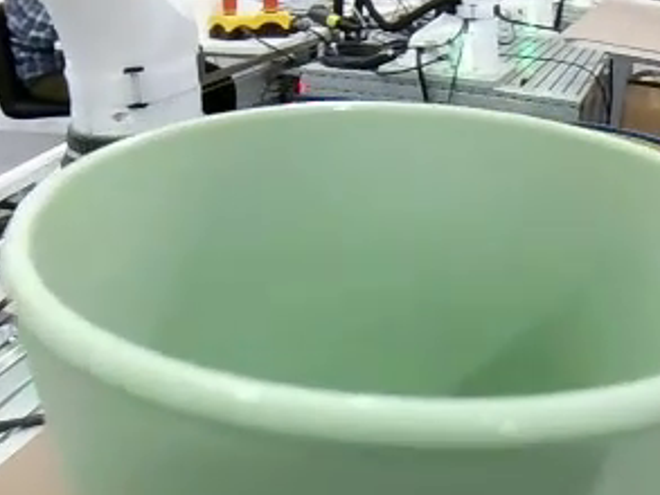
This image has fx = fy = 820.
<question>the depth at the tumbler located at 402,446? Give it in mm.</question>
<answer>50 mm.</answer>
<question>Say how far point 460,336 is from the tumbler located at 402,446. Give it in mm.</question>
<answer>76 mm.</answer>
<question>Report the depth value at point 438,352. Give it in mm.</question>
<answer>126 mm.</answer>
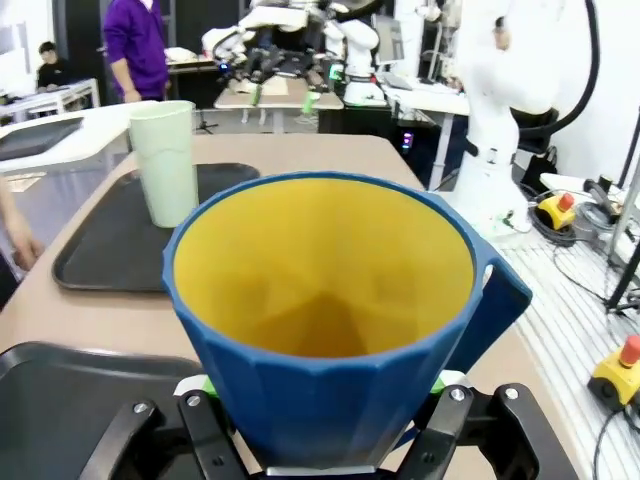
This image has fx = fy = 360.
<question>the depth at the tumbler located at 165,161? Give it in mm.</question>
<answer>413 mm.</answer>
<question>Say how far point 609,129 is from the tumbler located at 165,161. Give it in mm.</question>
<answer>2976 mm.</answer>
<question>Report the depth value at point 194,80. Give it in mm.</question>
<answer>3767 mm.</answer>
